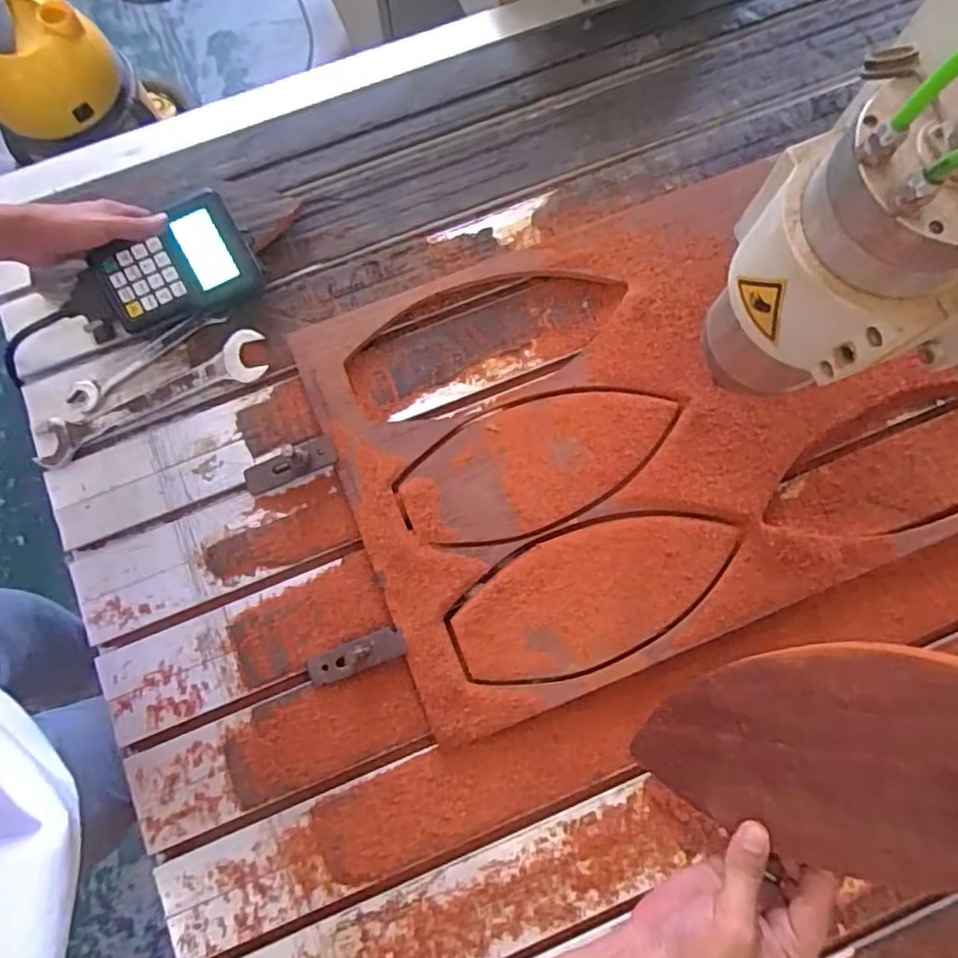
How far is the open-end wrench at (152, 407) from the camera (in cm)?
66.6
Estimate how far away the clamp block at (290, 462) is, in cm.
63.6
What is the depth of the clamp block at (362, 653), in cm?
60.8
